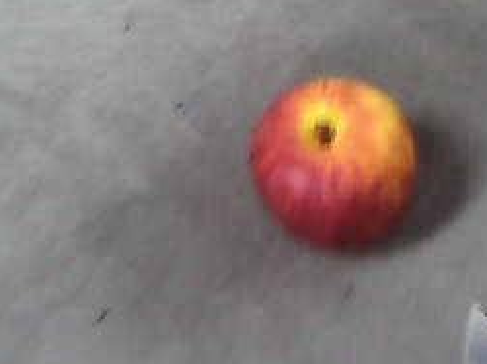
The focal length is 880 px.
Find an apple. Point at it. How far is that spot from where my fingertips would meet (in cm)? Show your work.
Where the fingertips would meet: at (184, 330), depth ≈ 13.4 cm
Apple: at (330, 162), depth ≈ 36.4 cm
Forward = object depth - fingertip depth = 36.4 - 13.4 = 23.0 cm
Right of the fingertips ≈ 6.0 cm
Down from the fingertips ≈ -2.5 cm
Distance = √(forward² + right² + down²) = √(23.0² + 6.0² + (-2.5)²) = 23.9 cm
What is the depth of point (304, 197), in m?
0.369
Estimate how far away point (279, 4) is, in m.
0.492
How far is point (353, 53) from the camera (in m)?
0.460
